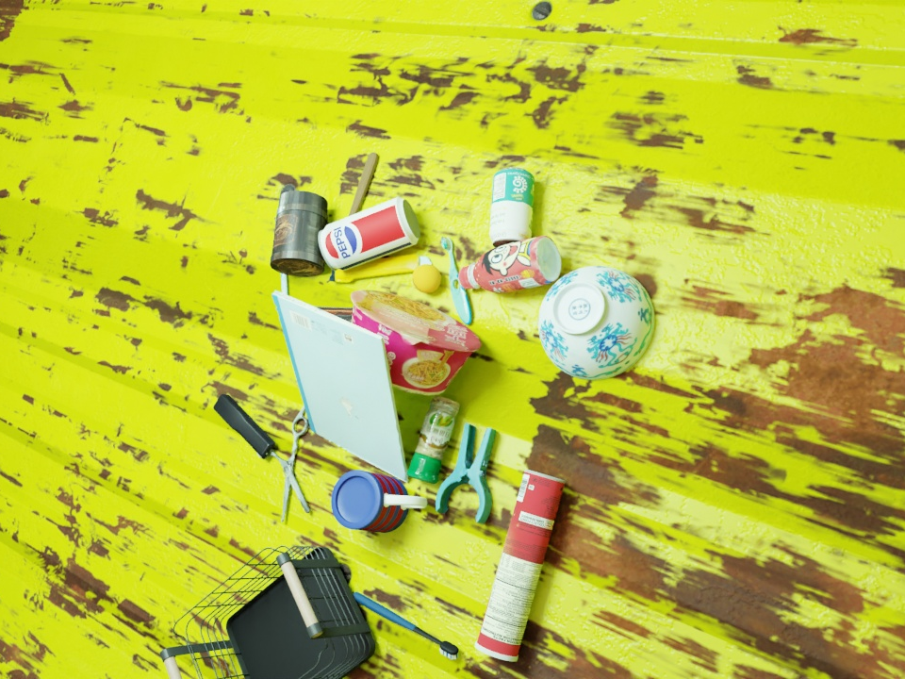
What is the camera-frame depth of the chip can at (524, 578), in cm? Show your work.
Edges: (545, 474), (494, 658)
Real size across the view ≈ 22.5 cm
Apparent size = sqrt((545 - 494)^2 + (658 - 474)^2) = 191 px
Focal length ≈ 870 px
Distance = focal length * real size / apparent size = 870 * 22.5 / 191 = 102.5 cm
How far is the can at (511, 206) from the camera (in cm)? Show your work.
Edges: (512, 166), (507, 242)
Real size across the view ≈ 10.0 cm
Apparent size = sqrt((512 - 507)^2 + (242 - 166)^2) = 76 px
Distance = focal length * real size / apparent size = 870 * 10.0 / 76 = 114.5 cm
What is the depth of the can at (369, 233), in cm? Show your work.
Edges: (320, 251), (416, 216)
Real size across the view ≈ 14.4 cm
Apparent size = sqrt((416 - 320)^2 + (251 - 216)^2) = 102 px
Distance = focal length * real size / apparent size = 870 * 14.4 / 102 = 122.8 cm
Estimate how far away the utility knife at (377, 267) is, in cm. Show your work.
Edges: (333, 275), (419, 262)
Real size across the view ≈ 12.5 cm
Apparent size = sqrt((419 - 333)^2 + (275 - 262)^2) = 87 px
Distance = focal length * real size / apparent size = 870 * 12.5 / 87 = 125.0 cm
